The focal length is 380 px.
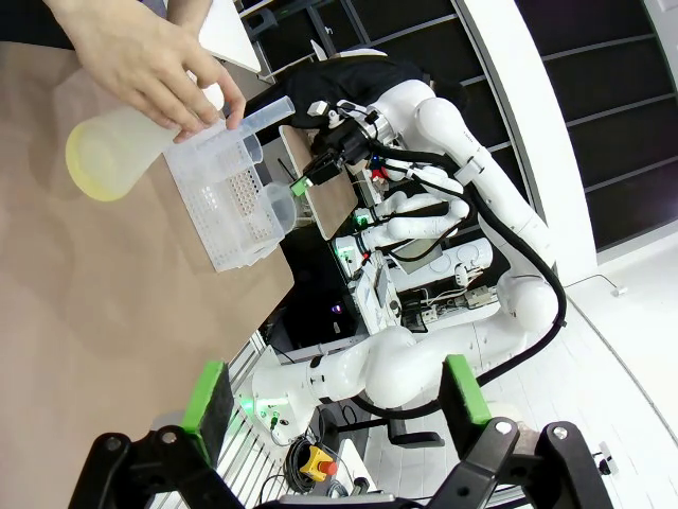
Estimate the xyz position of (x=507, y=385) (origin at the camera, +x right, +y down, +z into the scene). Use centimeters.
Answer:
(160.0, 116.3, 323.1)

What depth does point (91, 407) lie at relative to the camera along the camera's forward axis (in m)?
0.349

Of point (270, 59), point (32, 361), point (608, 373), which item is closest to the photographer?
point (32, 361)

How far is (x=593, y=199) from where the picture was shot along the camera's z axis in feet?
13.354

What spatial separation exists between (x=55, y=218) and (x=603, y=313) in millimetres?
4370

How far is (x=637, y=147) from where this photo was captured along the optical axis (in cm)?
369.5

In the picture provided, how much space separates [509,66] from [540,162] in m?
1.227

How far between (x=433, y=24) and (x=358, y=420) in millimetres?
4695

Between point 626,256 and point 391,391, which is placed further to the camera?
point 626,256

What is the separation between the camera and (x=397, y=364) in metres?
0.742

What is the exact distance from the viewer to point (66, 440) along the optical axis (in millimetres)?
299

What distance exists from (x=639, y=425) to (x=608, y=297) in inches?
77.44

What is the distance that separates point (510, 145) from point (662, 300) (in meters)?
2.701

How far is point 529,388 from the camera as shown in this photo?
3044 millimetres

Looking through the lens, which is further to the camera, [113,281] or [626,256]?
[626,256]

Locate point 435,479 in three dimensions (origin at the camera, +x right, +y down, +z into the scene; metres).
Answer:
(0.741, 1.640, 2.498)

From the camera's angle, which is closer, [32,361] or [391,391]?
[32,361]

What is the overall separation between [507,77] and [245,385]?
449.2 centimetres

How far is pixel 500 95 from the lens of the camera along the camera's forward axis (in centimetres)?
411.6

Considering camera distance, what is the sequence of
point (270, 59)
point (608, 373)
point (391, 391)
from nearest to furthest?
point (391, 391) → point (608, 373) → point (270, 59)

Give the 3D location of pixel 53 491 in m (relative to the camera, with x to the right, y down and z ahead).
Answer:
(-0.284, 0.230, 0.254)

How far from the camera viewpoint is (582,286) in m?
4.003

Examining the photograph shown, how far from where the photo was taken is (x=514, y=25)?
3.639m
